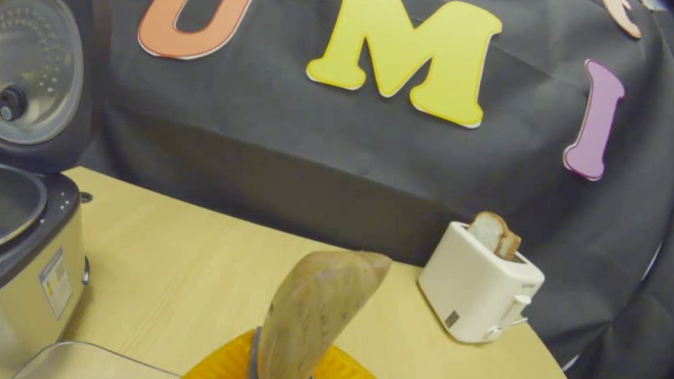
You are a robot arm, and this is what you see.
Q: What distance is the wooden table at (186, 277) from the camera at?
A: approximately 37.2 centimeters
Q: Need to know the nearer one: the white toaster at (475, 286) or the wooden spoon at (312, 314).
A: the wooden spoon
Q: The spot at (71, 95): less than 10 centimeters from camera?
A: no
Q: For this image, is the camera closer to the spot at (506, 252) or not, when compared with the spot at (160, 142)?
A: yes
Q: Tell which is farther away: the spot at (475, 362) or the spot at (405, 124).
A: the spot at (405, 124)
